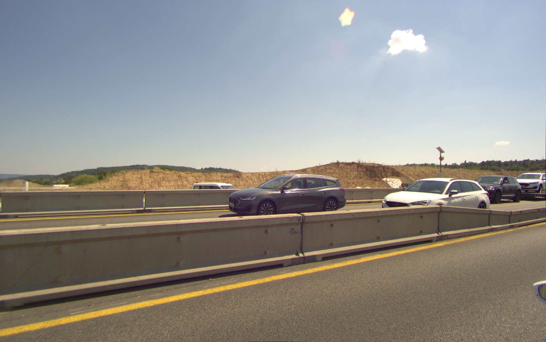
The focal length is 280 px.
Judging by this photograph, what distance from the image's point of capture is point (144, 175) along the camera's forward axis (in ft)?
169

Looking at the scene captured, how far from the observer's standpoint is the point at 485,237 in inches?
269

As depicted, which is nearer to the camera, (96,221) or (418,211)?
(418,211)

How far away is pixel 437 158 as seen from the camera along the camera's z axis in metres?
21.4

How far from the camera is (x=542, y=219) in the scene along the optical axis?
9.93 meters

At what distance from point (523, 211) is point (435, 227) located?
5124mm

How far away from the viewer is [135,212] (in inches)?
383

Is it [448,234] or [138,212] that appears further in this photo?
[138,212]

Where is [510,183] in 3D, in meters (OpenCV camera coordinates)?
(15.38, 0.68, 18.29)

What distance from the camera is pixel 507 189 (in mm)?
18148

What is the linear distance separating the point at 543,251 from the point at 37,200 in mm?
13555

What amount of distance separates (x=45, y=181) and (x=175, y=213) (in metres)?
53.8

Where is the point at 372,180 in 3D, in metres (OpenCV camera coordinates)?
(21.06, 1.49, 60.72)

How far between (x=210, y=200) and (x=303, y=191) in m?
4.02

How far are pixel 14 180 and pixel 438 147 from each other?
6043cm

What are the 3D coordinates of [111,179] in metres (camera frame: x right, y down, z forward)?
(-27.92, 1.01, 47.80)

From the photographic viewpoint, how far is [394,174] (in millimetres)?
62840

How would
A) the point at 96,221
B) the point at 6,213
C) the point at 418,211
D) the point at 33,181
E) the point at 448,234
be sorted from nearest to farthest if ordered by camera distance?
the point at 418,211 < the point at 448,234 < the point at 96,221 < the point at 6,213 < the point at 33,181

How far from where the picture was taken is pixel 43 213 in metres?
9.28

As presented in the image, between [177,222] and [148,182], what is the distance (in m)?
46.2

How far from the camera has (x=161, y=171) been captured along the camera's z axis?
176 ft

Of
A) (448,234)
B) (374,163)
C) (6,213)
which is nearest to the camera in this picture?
(448,234)

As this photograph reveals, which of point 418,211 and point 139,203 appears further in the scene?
point 139,203
